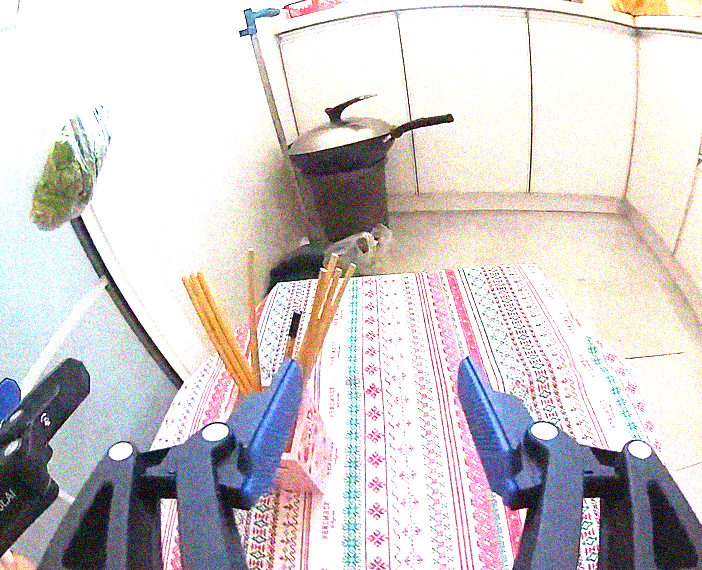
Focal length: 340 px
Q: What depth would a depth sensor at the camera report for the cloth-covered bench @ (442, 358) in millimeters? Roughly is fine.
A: 394 millimetres
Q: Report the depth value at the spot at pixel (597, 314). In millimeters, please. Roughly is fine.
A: 701 millimetres
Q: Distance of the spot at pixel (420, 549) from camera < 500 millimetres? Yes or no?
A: Yes
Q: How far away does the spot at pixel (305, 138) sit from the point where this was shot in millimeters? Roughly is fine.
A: 885 millimetres
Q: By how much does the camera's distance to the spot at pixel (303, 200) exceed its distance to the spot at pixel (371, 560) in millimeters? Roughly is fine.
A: 829 millimetres
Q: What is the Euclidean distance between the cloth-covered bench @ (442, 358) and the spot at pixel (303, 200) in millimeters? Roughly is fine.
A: 801 millimetres
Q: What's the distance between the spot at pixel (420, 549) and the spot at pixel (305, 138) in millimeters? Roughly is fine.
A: 933 millimetres
